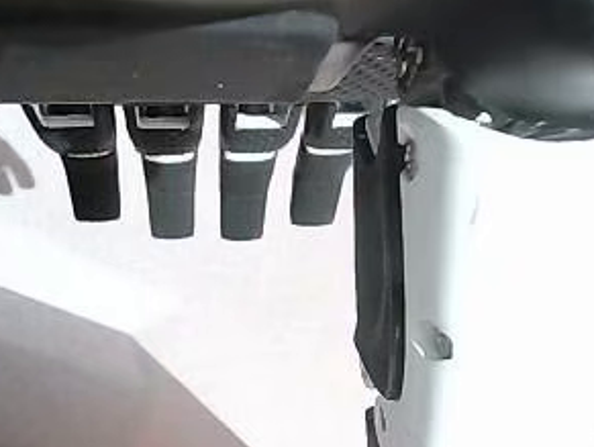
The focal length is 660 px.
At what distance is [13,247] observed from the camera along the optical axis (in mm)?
668

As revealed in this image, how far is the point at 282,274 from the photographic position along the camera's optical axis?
0.95m

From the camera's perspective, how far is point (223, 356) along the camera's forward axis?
2.962ft

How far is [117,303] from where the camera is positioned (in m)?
0.77

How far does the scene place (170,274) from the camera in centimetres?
81.5

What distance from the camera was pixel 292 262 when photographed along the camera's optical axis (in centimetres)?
95.6

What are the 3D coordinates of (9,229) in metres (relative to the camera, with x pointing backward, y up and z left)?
(-0.661, -0.005, 0.300)

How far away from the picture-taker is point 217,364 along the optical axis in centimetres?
89.7

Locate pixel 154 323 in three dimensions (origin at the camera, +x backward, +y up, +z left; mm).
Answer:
(-812, -125, 181)

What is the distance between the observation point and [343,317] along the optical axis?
3.456ft

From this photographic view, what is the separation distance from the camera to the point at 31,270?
0.69 meters
